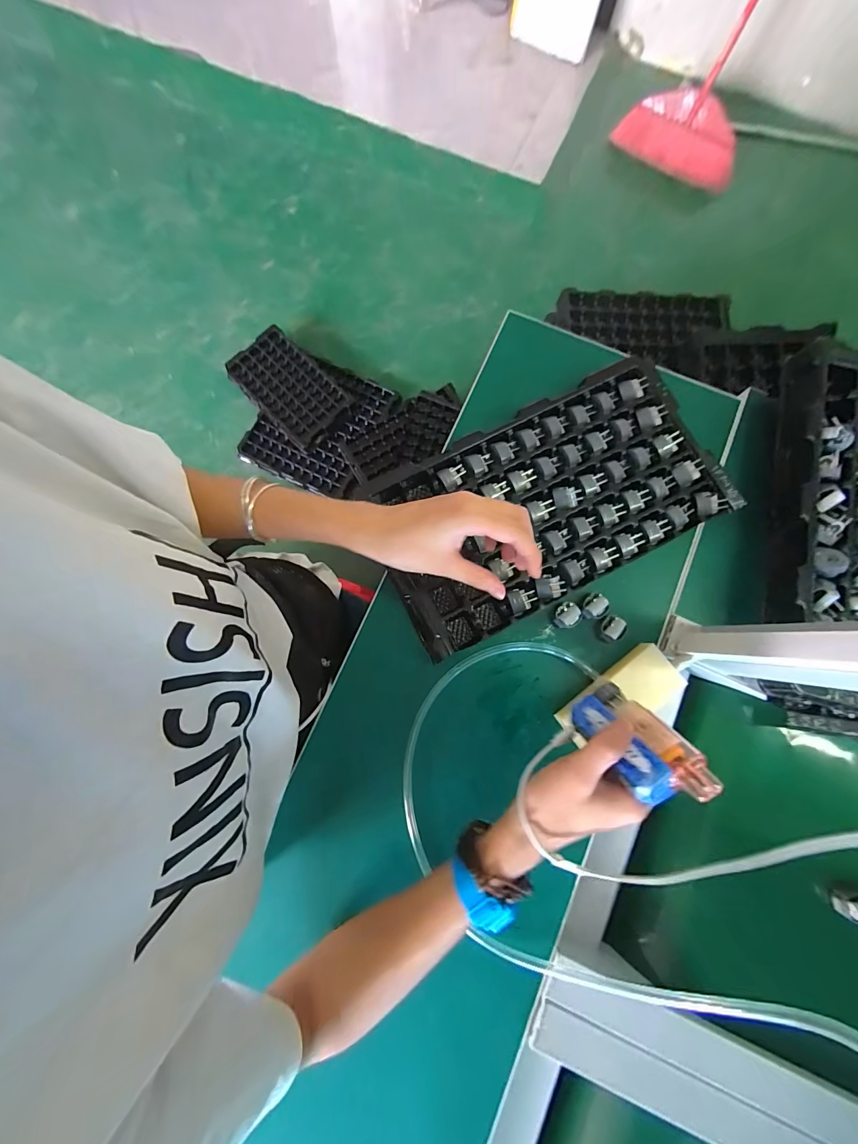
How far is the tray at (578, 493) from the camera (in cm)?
42.4
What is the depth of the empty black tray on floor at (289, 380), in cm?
120.2
